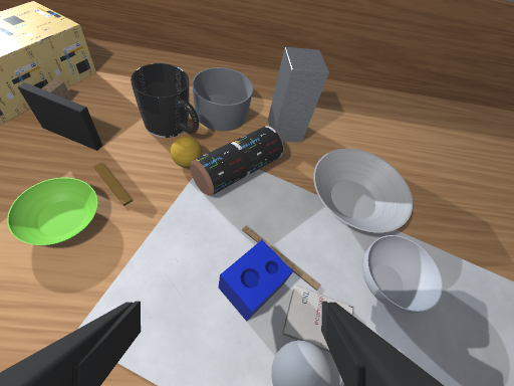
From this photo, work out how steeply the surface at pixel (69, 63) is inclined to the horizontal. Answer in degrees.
90 deg.
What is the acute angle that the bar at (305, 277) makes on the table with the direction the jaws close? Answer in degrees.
39 deg.
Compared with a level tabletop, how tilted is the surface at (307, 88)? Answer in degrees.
90 deg.
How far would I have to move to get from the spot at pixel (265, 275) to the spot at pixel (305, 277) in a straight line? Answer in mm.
74 mm.
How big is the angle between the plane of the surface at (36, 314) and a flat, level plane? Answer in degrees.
0 deg.
